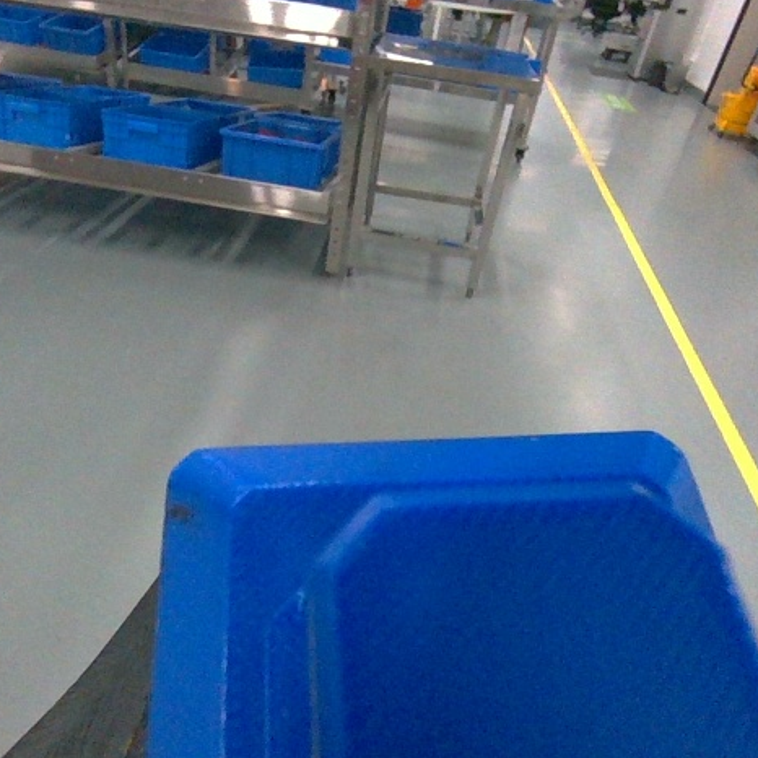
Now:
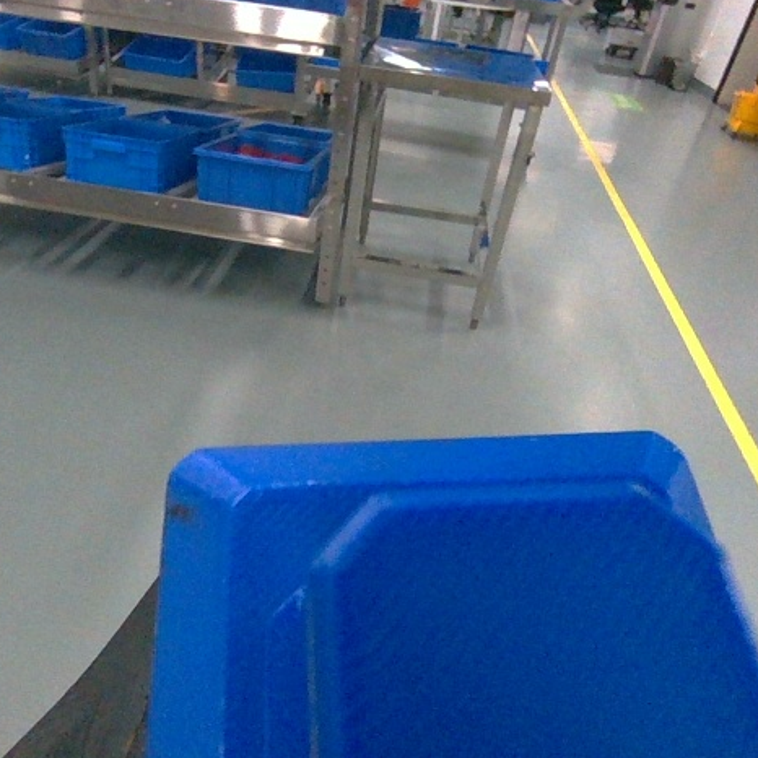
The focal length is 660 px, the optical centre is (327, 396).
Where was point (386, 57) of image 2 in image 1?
[390, 53]
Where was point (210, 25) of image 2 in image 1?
[238, 18]
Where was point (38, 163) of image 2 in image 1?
[77, 143]
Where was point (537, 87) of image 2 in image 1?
[530, 80]
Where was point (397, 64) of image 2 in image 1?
[401, 58]
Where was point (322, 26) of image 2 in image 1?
[335, 19]
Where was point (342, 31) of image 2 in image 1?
[354, 25]
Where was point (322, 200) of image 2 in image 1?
[333, 179]
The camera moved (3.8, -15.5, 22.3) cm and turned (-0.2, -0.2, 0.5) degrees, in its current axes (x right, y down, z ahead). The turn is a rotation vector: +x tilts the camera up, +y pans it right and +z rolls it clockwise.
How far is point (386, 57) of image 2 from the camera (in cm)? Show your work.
In image 1: (390, 53)
Lens distortion: small
With the camera's turn undone = (390, 53) rotated by (0.2, 0.2, -0.5) degrees = (389, 49)
Disparity in y = 49 − 57 = -8 px, too small to triangulate
Depth by eye ≈ 199.6 cm
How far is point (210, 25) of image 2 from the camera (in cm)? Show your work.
In image 1: (238, 18)
Lens distortion: small
With the camera's turn undone = (238, 18) rotated by (0.2, 0.2, -0.5) degrees = (237, 16)
Disparity in x = 237 − 210 = 27 px
Pixels from centre = 237 − 327 = -90 px
Depth = (focal length × move right − pixels from centre × move ahead) / disparity = (660 × 3.8 − (-90) × 22.3) / 27 = (2508 − (-2007)) / 27 = 4515 / 27 = 167.2 cm
